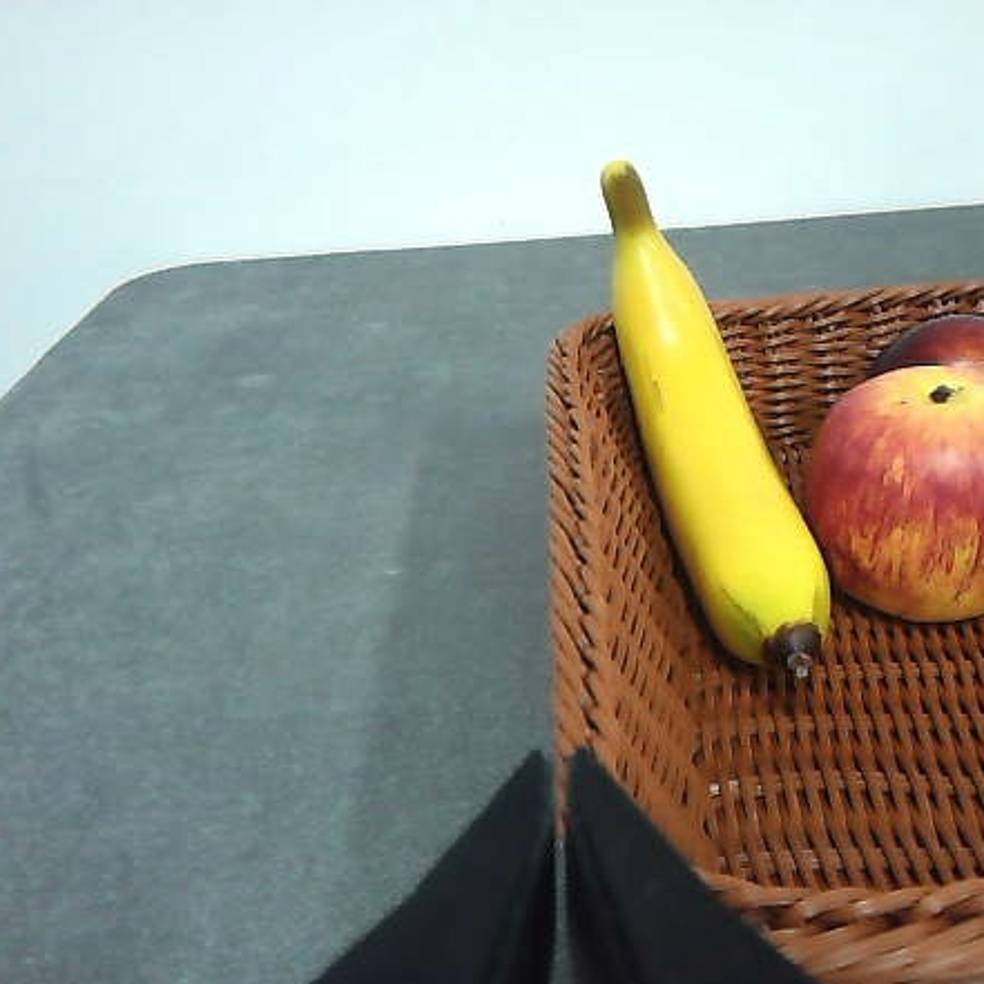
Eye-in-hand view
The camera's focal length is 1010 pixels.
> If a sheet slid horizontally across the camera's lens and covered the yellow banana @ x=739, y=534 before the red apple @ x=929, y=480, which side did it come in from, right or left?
left
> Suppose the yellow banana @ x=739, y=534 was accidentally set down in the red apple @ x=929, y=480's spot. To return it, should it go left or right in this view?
left
